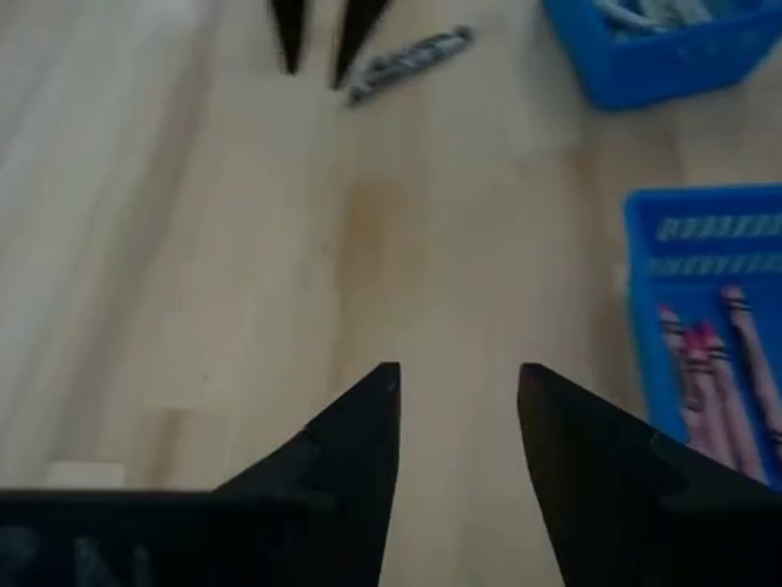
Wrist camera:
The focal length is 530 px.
The silvery grey crayon at pixel column 391, row 67 is at a depth of 34.5 cm.
The in-plane displacement between the gripper axis and the silvery grey crayon at pixel column 391, row 67 amounts to 2.7 cm left and 8.0 cm up.
